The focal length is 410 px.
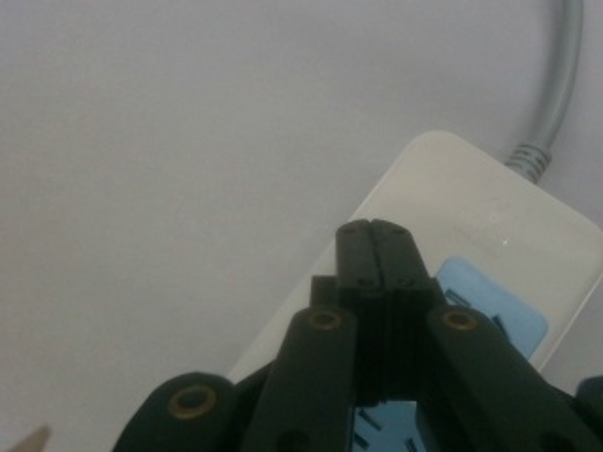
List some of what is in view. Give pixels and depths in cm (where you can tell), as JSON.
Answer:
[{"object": "strip", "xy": [502, 215], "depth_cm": 12.1}, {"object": "cord", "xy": [558, 85]}]

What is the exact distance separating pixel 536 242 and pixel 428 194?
35 mm

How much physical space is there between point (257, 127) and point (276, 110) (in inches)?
0.42

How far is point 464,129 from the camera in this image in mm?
157

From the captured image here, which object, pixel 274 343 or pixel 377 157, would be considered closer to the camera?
pixel 274 343

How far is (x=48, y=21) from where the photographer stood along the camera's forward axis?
200 millimetres

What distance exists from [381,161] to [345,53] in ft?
0.166

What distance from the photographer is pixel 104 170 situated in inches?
7.06

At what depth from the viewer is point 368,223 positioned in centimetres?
11.0

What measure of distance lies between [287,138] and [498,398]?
0.135m

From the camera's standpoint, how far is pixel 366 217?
0.128 meters

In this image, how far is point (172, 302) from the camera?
162 mm

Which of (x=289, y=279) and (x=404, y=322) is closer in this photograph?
(x=404, y=322)

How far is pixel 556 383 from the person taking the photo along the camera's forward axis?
0.133 metres

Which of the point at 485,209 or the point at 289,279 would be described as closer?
the point at 485,209

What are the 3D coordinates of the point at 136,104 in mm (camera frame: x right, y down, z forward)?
(-71, -53, 184)

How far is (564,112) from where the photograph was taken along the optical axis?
0.460 ft

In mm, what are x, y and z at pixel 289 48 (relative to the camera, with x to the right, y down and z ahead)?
(-5, -77, 178)
